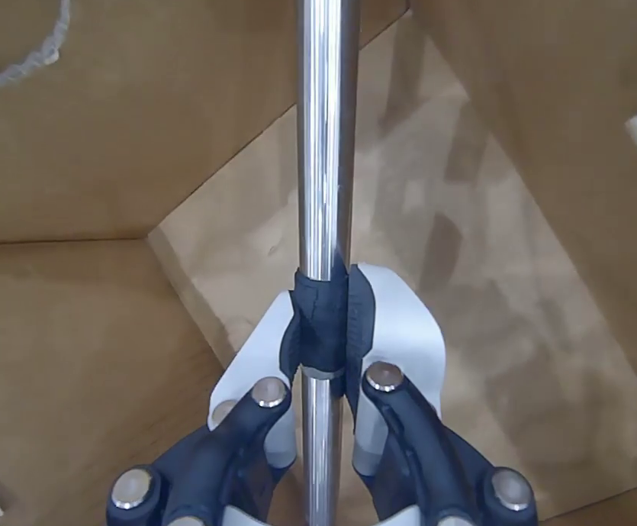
### Do you think the spot at (403, 357) or the spot at (249, 216) is closer to the camera?
the spot at (403, 357)

### What depth would a depth sensor at the camera report for the spot at (408, 231), in centimetres? Roughly is fine. Say it as you would aloud.
twenty-two centimetres

### How far is the spot at (468, 156) beyond the spot at (223, 474) as seen from the camera, in centimetres? Roughly is fine. Say it as you would aloud.
thirteen centimetres

### Which one is closer up, the spot at (163, 314) or the spot at (329, 521)?
the spot at (329, 521)

### Not the pixel distance, the real one: how far is the spot at (163, 314) from the spot at (223, 474), in centimetres? Roughly is fine. Say it as you would aloud.
twenty-one centimetres

### what's the real distance the spot at (329, 521) to the spot at (468, 156)
Report lengths in centimetres. Roughly is fine. Say it as you would aloud.
nineteen centimetres

